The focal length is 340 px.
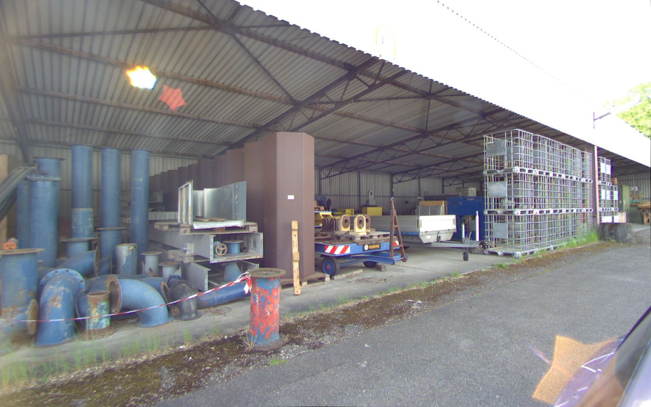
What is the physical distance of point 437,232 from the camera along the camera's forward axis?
372 inches

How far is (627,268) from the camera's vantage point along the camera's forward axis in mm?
7846

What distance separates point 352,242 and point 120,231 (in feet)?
14.8

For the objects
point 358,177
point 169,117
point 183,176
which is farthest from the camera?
point 358,177

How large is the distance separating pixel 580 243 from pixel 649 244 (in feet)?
8.60

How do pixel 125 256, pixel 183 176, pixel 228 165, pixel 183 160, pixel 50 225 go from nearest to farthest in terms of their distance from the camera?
pixel 50 225, pixel 125 256, pixel 228 165, pixel 183 176, pixel 183 160

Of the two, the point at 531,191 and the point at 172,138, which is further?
the point at 172,138

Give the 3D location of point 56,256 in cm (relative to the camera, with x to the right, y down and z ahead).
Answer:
(-460, 94, 584)

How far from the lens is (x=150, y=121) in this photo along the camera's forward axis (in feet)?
42.1

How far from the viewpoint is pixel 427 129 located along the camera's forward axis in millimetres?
16248

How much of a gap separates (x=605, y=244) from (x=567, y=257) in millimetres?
4421

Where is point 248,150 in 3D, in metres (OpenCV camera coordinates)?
(-1.48, -0.96, 6.87)

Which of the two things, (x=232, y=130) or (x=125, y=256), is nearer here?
(x=125, y=256)

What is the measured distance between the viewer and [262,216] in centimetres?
655

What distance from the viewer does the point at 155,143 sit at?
15574 mm

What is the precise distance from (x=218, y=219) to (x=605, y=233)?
1536cm

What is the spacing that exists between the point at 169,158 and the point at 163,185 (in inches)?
217

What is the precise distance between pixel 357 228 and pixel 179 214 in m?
3.68

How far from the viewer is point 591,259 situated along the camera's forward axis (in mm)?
9099

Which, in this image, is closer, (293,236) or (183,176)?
(293,236)

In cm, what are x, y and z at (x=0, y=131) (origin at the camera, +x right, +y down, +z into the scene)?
(-1205, -249, 1266)

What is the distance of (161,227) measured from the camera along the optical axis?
7.57 metres

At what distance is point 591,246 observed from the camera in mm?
11485
